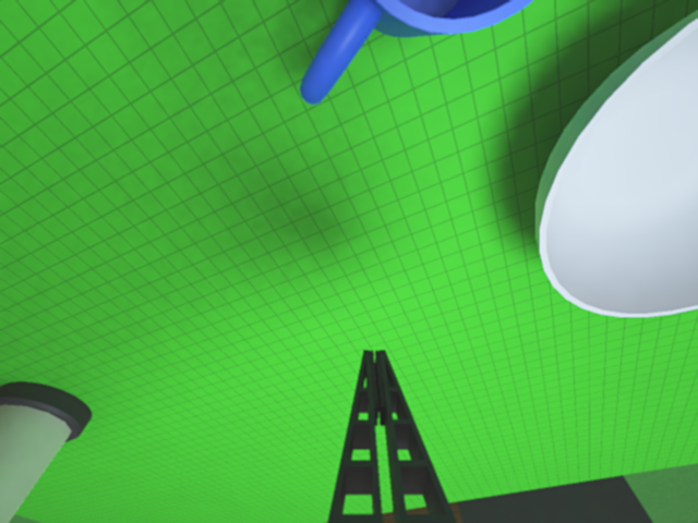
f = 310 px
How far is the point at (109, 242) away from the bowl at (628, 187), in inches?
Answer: 13.5in
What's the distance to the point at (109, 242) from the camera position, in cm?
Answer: That's 21.6cm.
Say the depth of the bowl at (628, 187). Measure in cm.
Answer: The camera is 19.1cm from the bowl at (628, 187).
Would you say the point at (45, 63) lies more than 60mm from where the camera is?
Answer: Yes
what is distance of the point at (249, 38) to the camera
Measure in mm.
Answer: 150mm, roughly.
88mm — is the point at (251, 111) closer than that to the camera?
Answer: No
